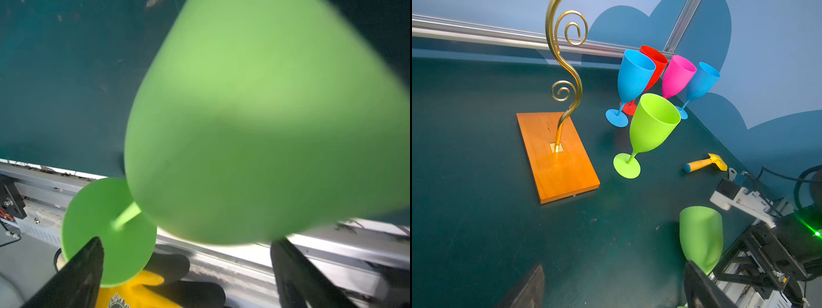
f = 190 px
To aim at the small dark crest emblem at [118, 306], where should the TCP go, across and up or down? Use inches.
left by 2.7, down by 6.4
What is the distance between the camera and the small dark crest emblem at [118, 306]? Use inches.
8.2
